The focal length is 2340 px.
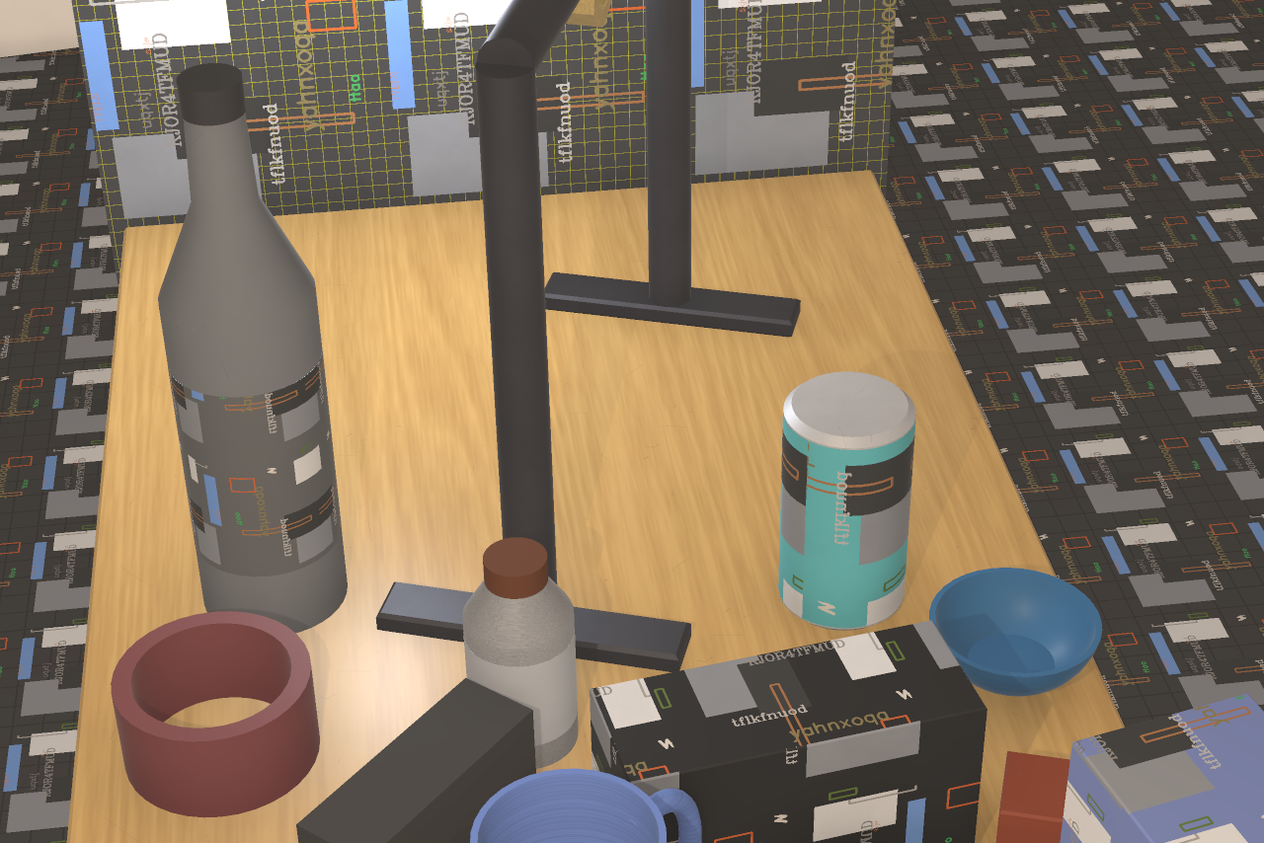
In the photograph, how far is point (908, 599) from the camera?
4.026 feet

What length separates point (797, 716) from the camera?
1020mm

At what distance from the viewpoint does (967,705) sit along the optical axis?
102.4cm

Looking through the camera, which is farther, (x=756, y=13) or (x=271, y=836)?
(x=756, y=13)

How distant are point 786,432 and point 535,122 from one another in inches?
8.72

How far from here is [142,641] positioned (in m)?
1.134

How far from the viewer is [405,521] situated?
4.231 ft

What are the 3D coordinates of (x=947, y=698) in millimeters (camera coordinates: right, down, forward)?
(139, 122, 1028)

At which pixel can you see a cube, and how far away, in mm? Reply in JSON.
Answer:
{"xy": [1032, 799], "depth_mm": 1044}

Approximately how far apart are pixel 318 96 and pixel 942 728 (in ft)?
2.304

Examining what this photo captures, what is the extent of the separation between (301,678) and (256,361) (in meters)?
0.152

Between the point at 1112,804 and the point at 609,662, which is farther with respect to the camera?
the point at 609,662

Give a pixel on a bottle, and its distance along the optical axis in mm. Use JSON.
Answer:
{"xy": [248, 380], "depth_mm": 1120}

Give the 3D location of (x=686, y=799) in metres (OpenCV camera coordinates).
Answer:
(0.023, 0.159, 0.984)

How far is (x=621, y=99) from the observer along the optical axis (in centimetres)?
155.8

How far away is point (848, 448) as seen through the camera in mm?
1137

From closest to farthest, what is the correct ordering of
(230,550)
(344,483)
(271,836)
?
(271,836)
(230,550)
(344,483)

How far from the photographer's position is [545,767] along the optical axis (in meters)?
1.126

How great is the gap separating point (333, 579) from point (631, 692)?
0.792 ft
